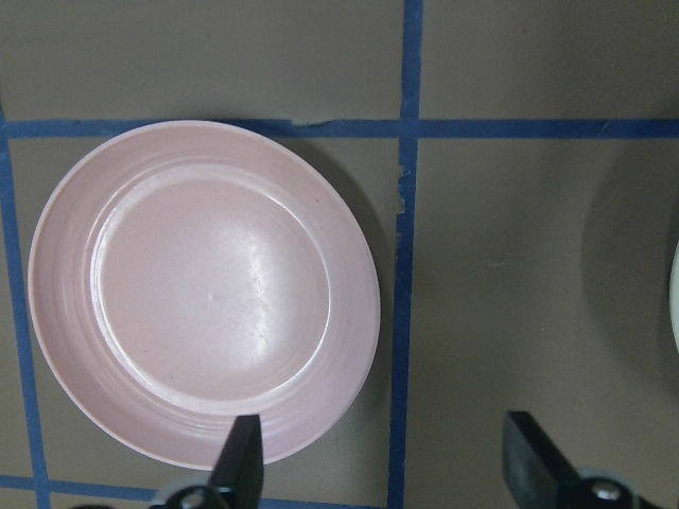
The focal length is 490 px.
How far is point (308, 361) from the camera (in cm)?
29.6
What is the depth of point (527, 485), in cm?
13.2
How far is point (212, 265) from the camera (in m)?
0.292
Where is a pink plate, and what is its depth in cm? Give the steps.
Pixel: (204, 294)
Opposite edges: (30, 311), (376, 275)
Size in pixels = √((376 - 30)² + (311 - 275)²) = 348 px
True size ≈ 20.2 cm
Distance = focal length · true size / size in pixels = 490 · 20.2 / 348 = 28.4 cm
